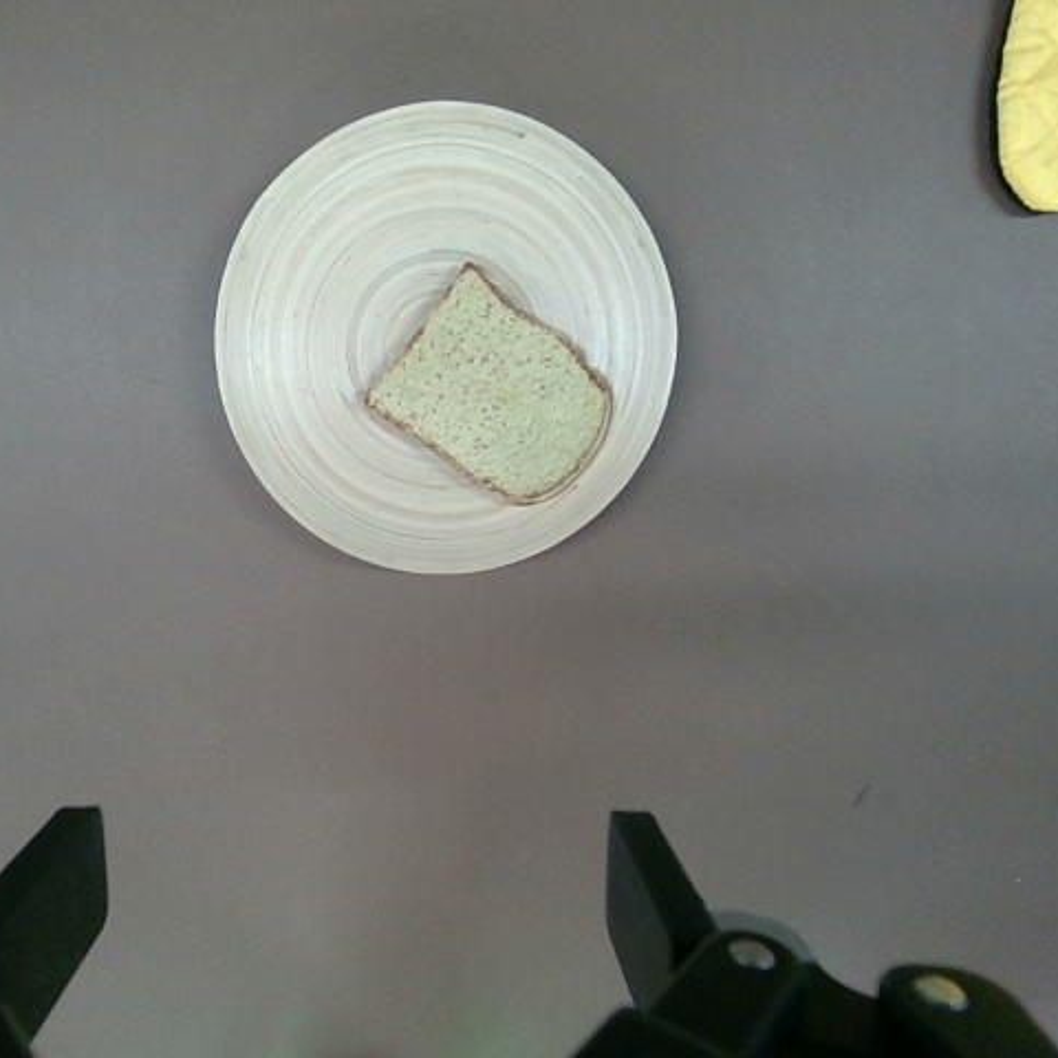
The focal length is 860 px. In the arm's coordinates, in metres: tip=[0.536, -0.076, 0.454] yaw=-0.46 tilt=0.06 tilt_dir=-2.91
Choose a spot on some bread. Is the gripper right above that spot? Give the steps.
Bread: pixel (492, 415)
Going straight down, the gripper lands at: (424, 550)
Offset right in the image ≈ 0.047 m
Offset up in the image ≈ 0.090 m
Image right, in the arm's axes = (cos(yaw), sin(yaw)) = (cos(-0.46), sin(-0.46)) = (0.896, -0.444)
Image up, in the arm's axes = (-sin(yaw), cos(yaw)) = (0.444, 0.896)
Move = offset right · image right + offset up · image up = 0.047 · (0.896, -0.444) + 0.090 · (0.444, 0.896) = (0.082, 0.060) m
Target = tip + move = (0.536, -0.076) + (0.082, 0.060) = (0.618, -0.016) m
Length of the move = √(0.082² + 0.060²) = 0.102 m
Lined up (within 0.02 m)? 0.102 ≥ 0.02, so no
